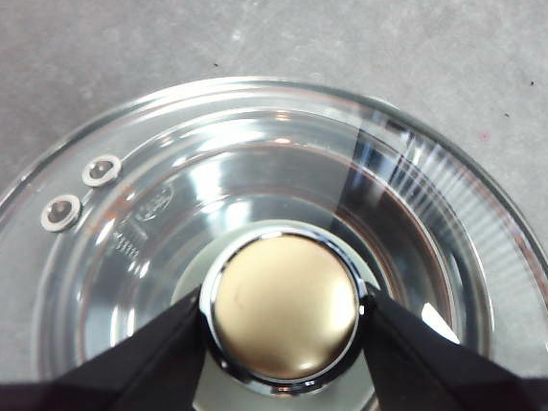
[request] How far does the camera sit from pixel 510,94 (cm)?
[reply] I'd say 44.7 cm.
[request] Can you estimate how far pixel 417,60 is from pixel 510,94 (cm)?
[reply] approx 10.1 cm
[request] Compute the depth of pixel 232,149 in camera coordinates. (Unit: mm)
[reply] Pixel 232,149 sits about 232 mm away.
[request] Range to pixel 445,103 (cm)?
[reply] Depth: 44.0 cm.
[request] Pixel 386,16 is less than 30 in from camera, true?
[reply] yes
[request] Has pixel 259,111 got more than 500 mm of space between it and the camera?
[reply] no
